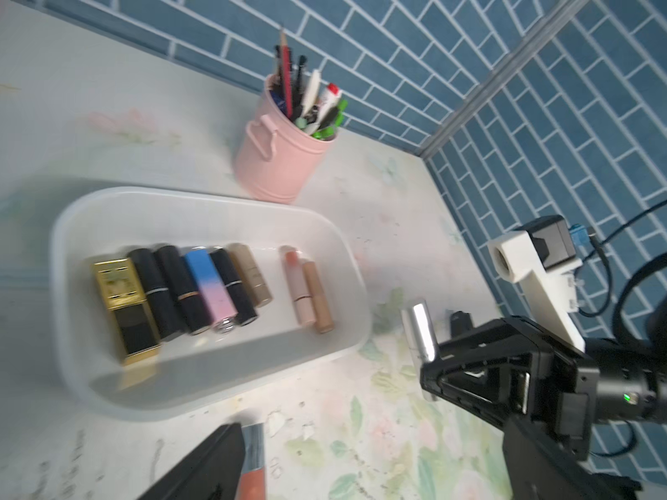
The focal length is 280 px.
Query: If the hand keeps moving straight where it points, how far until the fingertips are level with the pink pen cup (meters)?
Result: 0.281
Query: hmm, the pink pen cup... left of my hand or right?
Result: left
